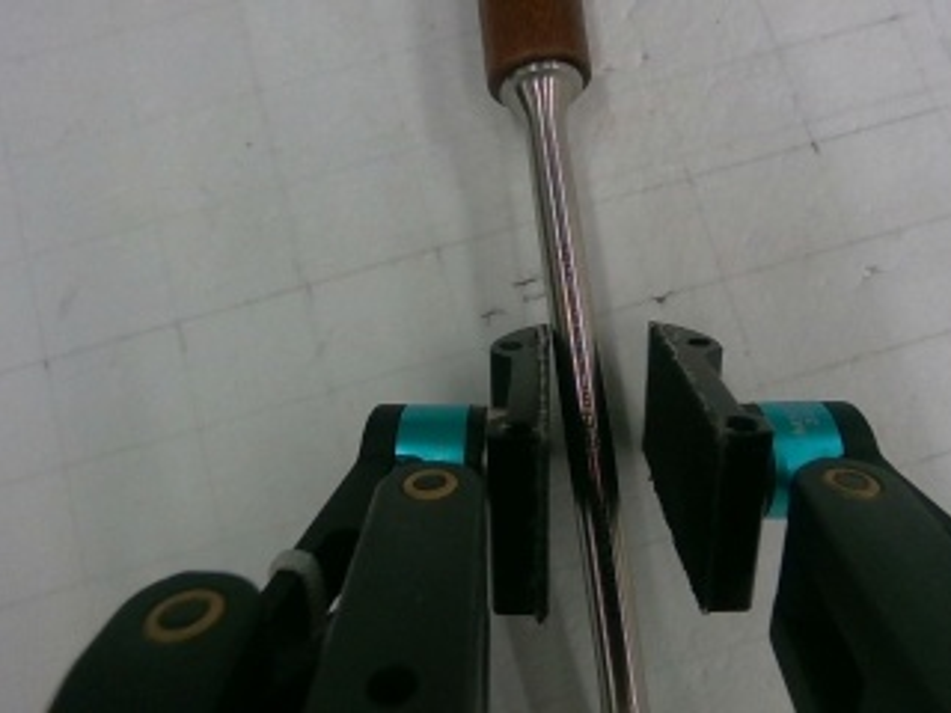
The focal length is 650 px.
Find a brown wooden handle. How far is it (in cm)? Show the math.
Position in the image: (530, 34)
Endpoints: (487, 49), (584, 38)
Apparent size = sqrt((584 - 487)^2 + (49 - 38)^2) = 98 px
True size: about 1.6 cm
Depth = focal length * true size / apparent size = 650 * 1.6 / 98 = 10.6 cm
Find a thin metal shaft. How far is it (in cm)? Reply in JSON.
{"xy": [542, 87], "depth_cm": 10.1}
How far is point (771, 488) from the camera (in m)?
0.071
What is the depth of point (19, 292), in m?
0.116
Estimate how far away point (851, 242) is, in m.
0.114
